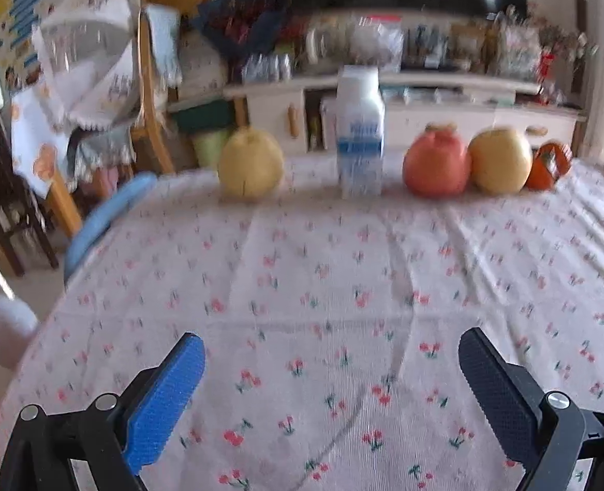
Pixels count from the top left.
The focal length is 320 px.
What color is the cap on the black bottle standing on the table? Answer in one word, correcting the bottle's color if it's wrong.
White-bottled
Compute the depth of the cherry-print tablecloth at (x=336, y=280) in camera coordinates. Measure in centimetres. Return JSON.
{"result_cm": 24.5}
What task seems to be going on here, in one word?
Grasping
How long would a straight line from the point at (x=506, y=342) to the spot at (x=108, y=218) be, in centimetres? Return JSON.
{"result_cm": 45.7}
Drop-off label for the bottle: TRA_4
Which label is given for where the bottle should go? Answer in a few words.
The label is TRA_4
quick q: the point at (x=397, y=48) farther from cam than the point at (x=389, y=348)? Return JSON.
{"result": true}
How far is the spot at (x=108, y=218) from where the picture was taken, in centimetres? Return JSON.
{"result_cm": 37.2}
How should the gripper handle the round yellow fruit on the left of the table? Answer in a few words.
Grip gently around its sides
